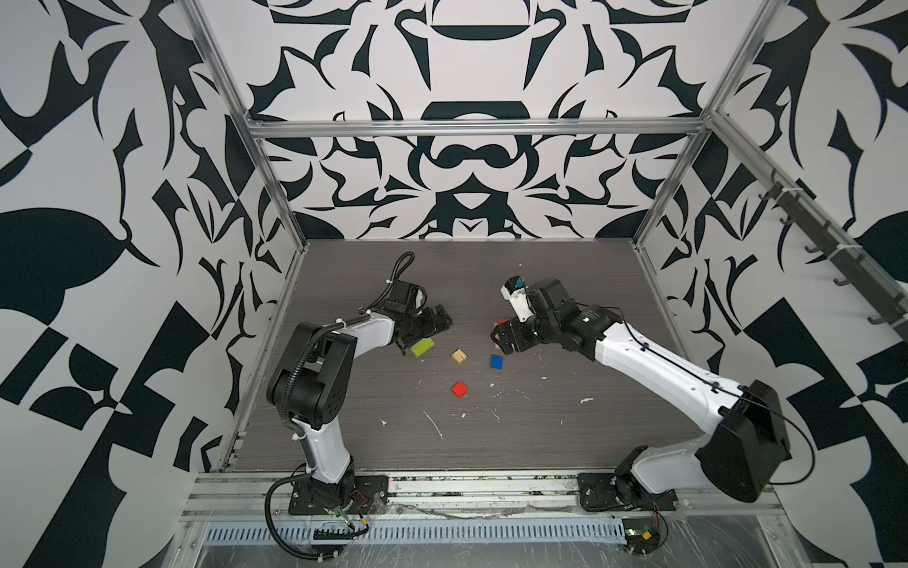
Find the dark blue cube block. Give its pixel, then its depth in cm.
(498, 362), 94.9 cm
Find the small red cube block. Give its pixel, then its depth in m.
(459, 389), 0.896 m
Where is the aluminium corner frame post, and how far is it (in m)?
(288, 211), 1.167 m
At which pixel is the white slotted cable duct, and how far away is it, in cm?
(527, 529), 71.6 cm
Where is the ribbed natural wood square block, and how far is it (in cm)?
(458, 355), 94.9 cm
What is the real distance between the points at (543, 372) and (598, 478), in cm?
26.0
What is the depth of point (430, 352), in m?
0.964
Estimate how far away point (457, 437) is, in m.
0.834
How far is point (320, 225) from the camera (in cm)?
122.2
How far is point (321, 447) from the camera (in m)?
0.564
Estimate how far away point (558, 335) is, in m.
0.601
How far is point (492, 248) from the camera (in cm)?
126.5
